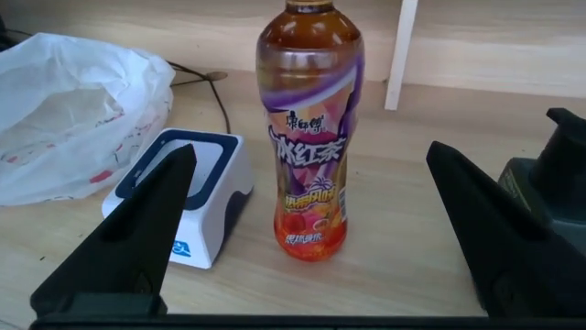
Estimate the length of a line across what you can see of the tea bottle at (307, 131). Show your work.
True size ~ 5.2 cm
Opposite edges: (267, 131), (353, 131)
Apparent size = 353 - 267 = 86 px
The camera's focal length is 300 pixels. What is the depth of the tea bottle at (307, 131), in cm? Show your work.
Depth = focal length * true size / apparent size = 300 * 5.2 / 86 = 18.1 cm
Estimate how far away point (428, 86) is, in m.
0.495
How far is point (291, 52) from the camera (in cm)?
14.5
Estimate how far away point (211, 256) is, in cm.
24.5
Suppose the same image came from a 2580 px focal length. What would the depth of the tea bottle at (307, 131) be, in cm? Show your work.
Depth = focal length * true size / apparent size = 2580 * 5.2 / 86 = 156.0 cm
